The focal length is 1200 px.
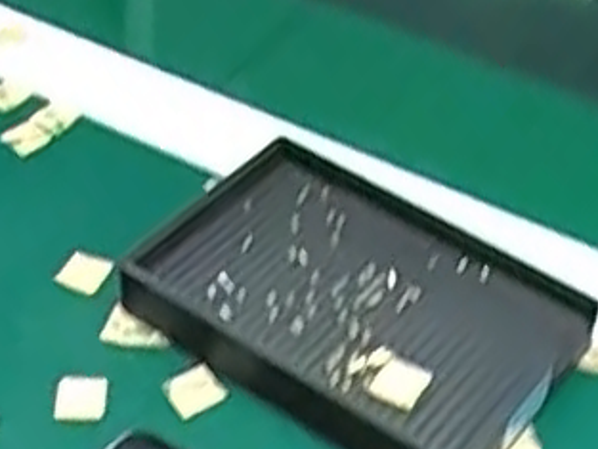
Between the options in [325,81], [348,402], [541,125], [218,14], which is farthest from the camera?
[541,125]

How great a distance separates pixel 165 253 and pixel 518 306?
12.1 cm

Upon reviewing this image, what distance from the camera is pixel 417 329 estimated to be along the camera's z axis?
1.299ft

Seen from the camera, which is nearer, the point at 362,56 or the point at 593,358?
the point at 593,358

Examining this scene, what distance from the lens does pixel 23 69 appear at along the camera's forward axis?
491 millimetres

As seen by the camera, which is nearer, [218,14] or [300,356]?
[300,356]

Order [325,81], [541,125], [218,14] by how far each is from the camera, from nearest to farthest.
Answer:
[218,14] < [325,81] < [541,125]

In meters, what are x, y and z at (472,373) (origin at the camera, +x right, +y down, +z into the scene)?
(0.056, 0.048, 0.381)

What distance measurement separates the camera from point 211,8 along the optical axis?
1.200 meters

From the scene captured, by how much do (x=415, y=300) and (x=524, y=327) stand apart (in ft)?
0.124

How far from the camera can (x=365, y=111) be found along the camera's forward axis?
1466 millimetres

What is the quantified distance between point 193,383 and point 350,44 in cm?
104.0

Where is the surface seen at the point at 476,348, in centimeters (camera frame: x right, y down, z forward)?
(5.8, 4.1, 39.0)

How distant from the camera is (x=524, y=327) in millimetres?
396

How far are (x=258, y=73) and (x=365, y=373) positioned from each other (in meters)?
0.959

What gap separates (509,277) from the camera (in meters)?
0.414

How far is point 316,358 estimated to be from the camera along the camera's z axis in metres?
0.387

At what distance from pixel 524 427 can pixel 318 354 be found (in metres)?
0.070

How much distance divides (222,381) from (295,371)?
0.025 m

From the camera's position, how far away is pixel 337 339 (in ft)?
1.287

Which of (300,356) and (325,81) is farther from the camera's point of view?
(325,81)

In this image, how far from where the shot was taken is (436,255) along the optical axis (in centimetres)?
41.8

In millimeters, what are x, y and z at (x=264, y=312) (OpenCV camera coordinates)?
(-11, 29, 399)
